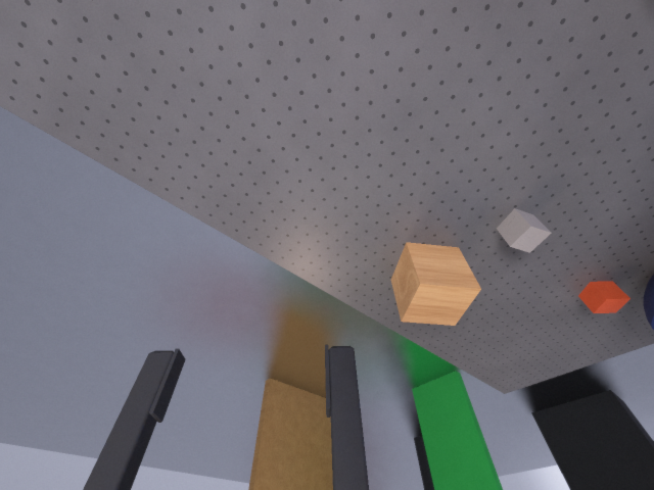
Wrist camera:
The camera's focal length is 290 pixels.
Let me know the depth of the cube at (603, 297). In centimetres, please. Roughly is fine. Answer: 28
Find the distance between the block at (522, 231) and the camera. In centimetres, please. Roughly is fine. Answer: 22
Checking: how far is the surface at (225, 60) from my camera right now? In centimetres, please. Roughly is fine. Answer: 17
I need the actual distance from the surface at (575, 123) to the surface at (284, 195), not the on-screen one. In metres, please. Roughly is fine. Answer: 0.21
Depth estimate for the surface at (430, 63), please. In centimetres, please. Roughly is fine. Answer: 17
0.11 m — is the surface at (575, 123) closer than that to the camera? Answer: no
